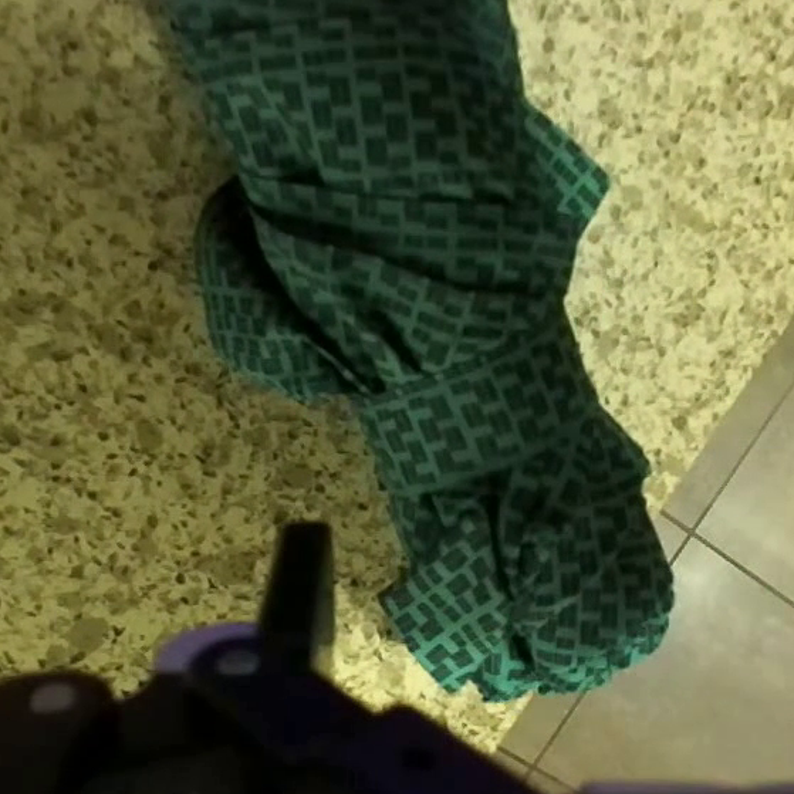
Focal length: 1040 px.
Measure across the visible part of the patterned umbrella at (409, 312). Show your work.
Physical size: about 8.5 cm
Edges: (213, 345), (565, 287)
Apparent size = sqrt((565 - 213)^2 + (345 - 287)^2) = 357 px
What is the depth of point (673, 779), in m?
1.354
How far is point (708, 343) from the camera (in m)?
0.295
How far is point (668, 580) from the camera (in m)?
0.245
